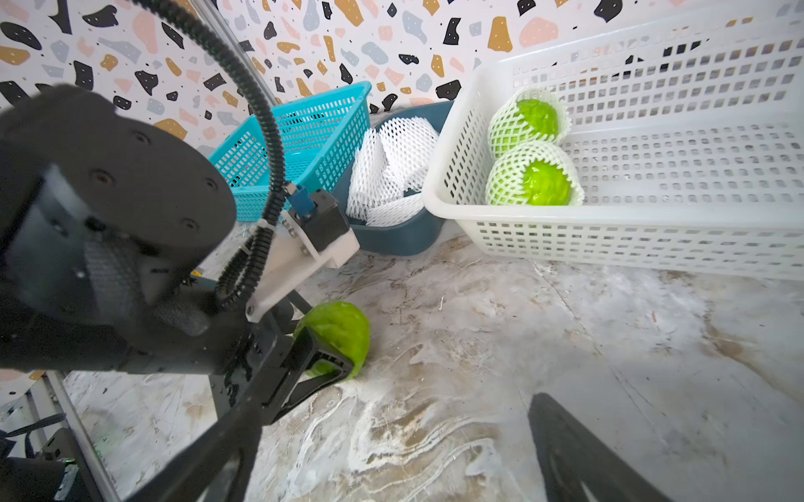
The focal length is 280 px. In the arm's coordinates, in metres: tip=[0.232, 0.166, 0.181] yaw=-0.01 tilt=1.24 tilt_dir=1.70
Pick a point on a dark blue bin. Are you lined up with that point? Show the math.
Dark blue bin: at (403, 239)
Where the gripper would land if lowered straight down: (480, 477)
Error right in the image ≈ -0.041 m
Error up in the image ≈ 0.201 m
Image right, in the arm's axes = (cos(yaw), sin(yaw)) = (cos(-0.01), sin(-0.01)) = (1.000, -0.010)
Image up, in the arm's axes = (-sin(yaw), cos(yaw)) = (0.010, 1.000)
Move = error right * image right + error up * image up = -0.041 * (1.000, -0.010) + 0.201 * (0.010, 1.000) = (-0.039, 0.201) m
Goal = tip + move = (0.232, 0.166) + (-0.039, 0.201) = (0.193, 0.367) m
Length of the move = sqrt((-0.039)^2 + 0.201^2) = 0.205 m
Lined up (within 0.02 m)? 0.205 >= 0.02, so no
